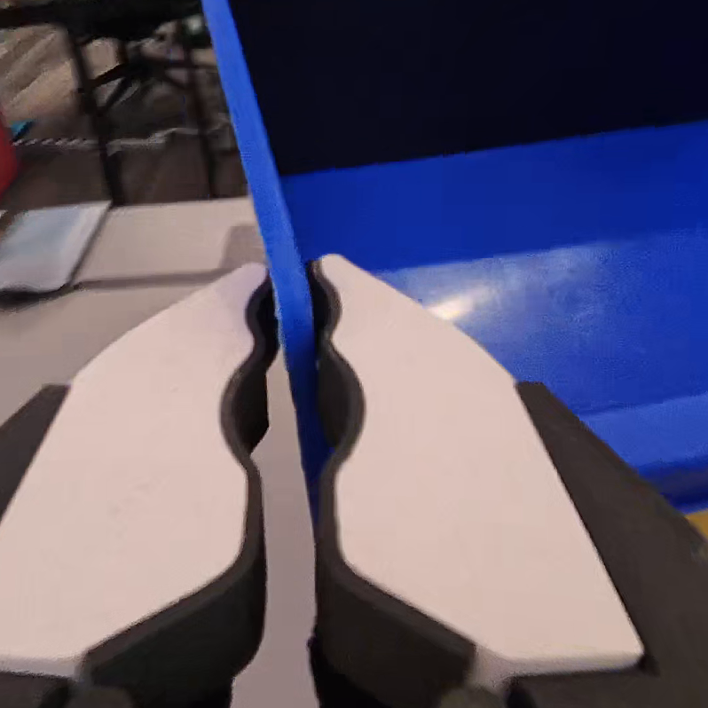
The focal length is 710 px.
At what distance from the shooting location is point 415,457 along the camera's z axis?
0.085 metres

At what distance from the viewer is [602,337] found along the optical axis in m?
0.225

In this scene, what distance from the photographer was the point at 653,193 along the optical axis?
26.0 cm

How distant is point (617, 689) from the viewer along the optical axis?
0.211 ft

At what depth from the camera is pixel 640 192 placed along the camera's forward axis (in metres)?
0.261

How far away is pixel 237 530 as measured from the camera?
7.5cm

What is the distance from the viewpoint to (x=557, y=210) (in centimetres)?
25.3
